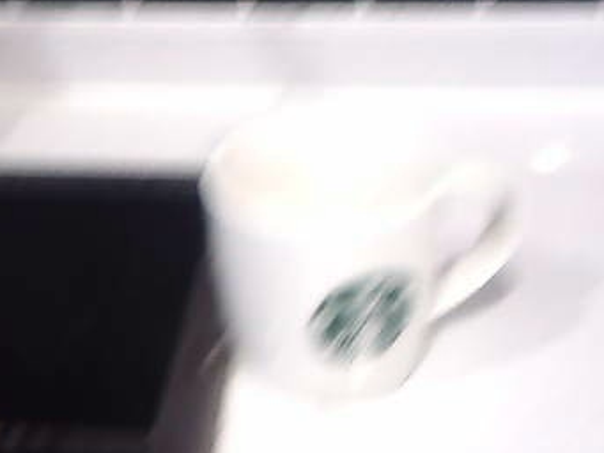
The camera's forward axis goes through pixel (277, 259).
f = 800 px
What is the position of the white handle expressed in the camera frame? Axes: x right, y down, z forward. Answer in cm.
[7.4, -3.0, 31.1]

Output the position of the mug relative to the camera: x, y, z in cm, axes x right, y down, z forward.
[1.9, 0.7, 26.9]

